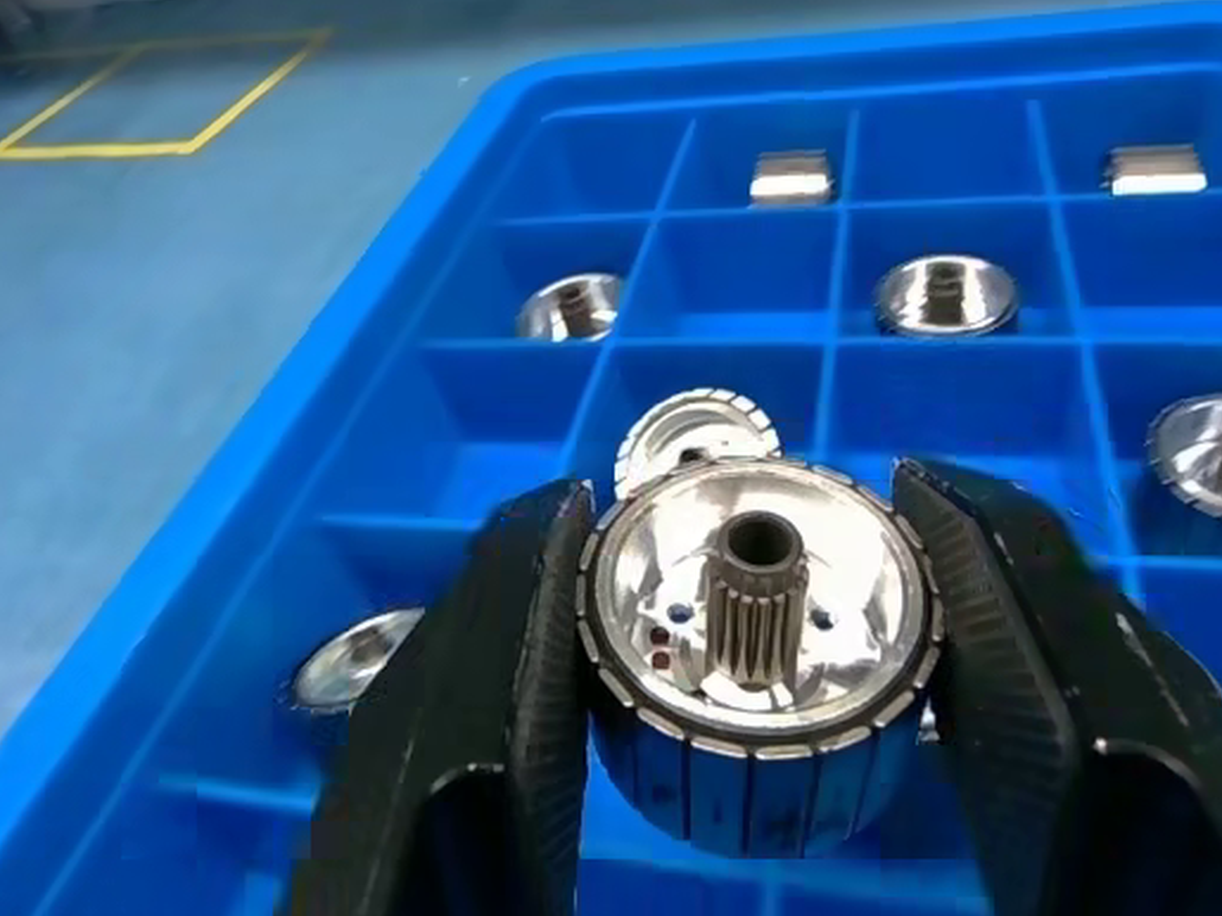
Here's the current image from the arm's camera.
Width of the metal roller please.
3.1 centimetres

